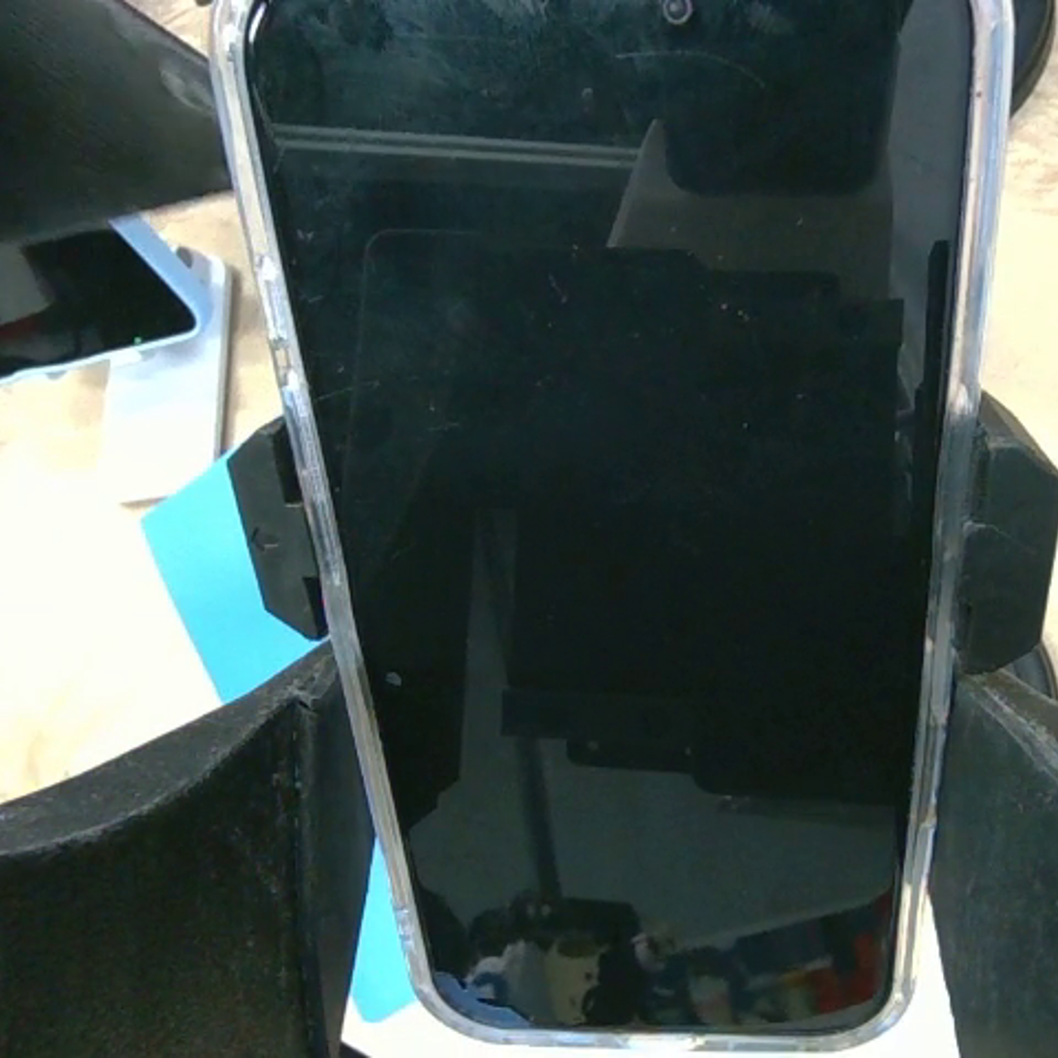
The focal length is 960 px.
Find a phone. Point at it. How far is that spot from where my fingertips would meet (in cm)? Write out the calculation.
Where the fingertips would meet: pixel (651, 642), depth ~ 15.0 cm
Phone: pixel (620, 210), depth ~ 9.4 cm
Ahead = object depth - fingertip depth = 9.4 - 15.0 = -5.6 cm
Right of the fingertips ~ -0.2 cm
Down from the fingertips ~ -4.8 cm
Straight-line distance = sqrt(ahead**2 + right**2 + down**2) = sqrt((-5.6)**2 + (-0.2)**2 + (-4.8)**2) = 7.4 cm
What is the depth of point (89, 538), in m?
0.435
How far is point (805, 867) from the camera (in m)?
0.122
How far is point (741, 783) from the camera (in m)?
0.118
